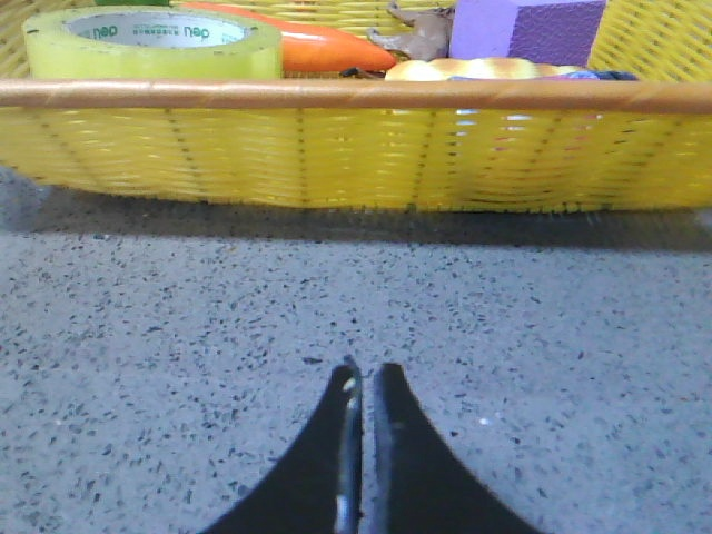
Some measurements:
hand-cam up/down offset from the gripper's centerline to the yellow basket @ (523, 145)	0.039m up
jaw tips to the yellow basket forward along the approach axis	0.098m
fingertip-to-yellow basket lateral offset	0.059m to the right
